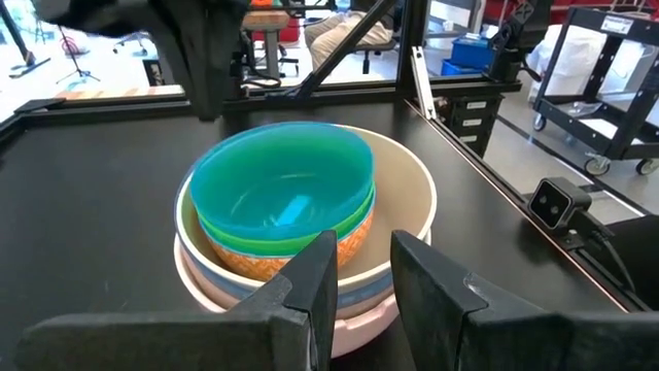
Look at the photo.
- side shift to align with the blue bowl at 282,179 (centimetres; use signs: + is right): -5.1
- the green bowl at 252,246 left-right relation to gripper: left
- the green bowl at 252,246 distance from viewpoint (centimetres): 17.8
- gripper tip distance to the pink bowl at 357,329 (centimetres): 9.5
